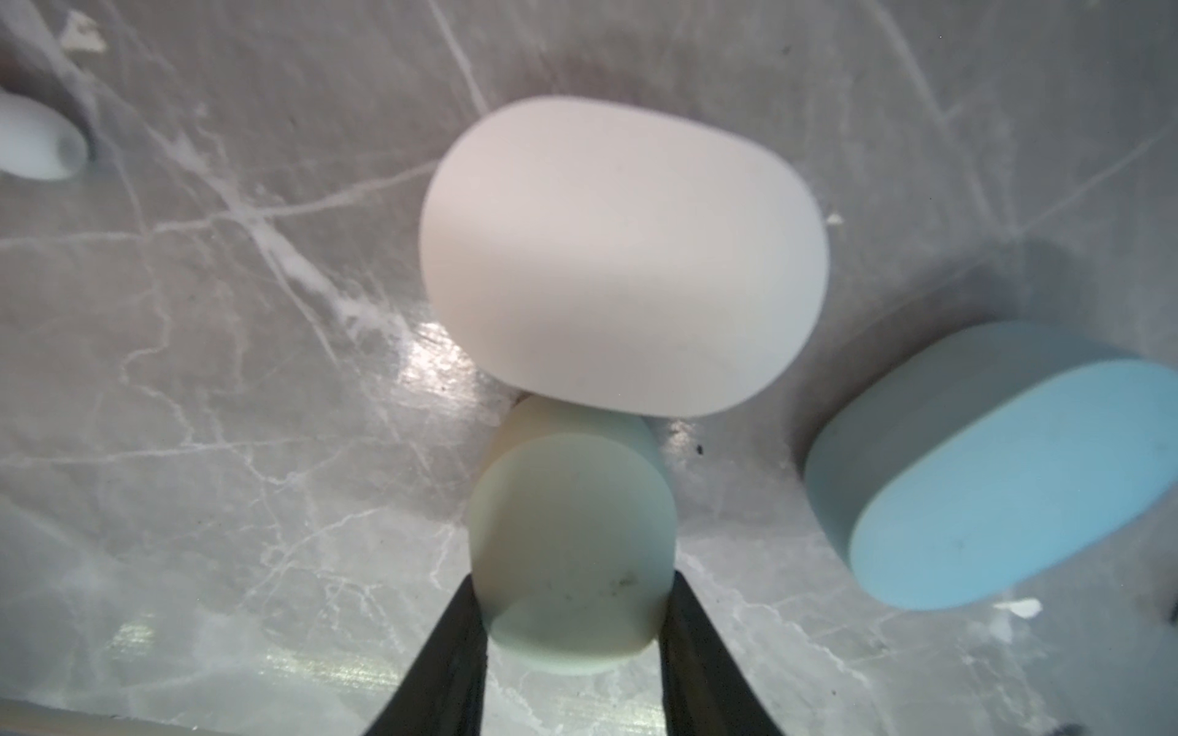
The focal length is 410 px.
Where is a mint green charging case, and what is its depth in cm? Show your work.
Pixel: (570, 509)
Opposite edges: (468, 519), (674, 560)
Span in pixels = √((674 - 468)² + (560 - 519)²) = 210 px
Actual span ≈ 4.1 cm
Distance from the camera = focal length × actual span / span in pixels = 410 × 4.1 / 210 = 8.0 cm
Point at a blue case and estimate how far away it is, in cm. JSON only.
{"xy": [995, 472], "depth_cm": 7.2}
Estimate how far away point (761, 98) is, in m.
0.07
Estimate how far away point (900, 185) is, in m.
0.08
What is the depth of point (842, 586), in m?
0.12
